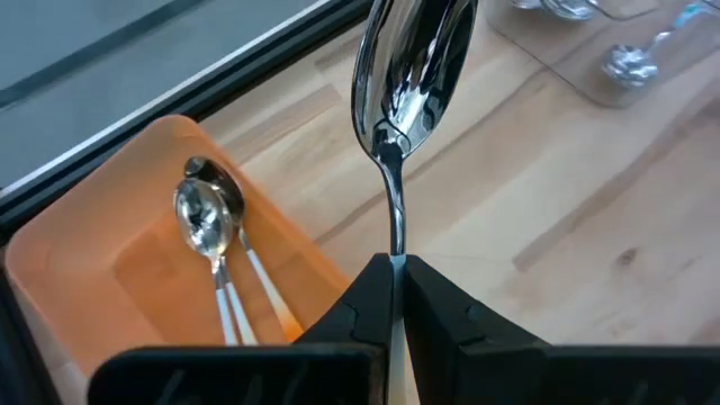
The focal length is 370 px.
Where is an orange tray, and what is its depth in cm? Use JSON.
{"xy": [110, 276], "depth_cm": 26.1}
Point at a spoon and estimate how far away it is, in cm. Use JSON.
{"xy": [204, 215], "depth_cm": 24.5}
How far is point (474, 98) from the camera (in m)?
0.291
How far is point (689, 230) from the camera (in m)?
0.259
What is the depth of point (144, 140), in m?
0.215
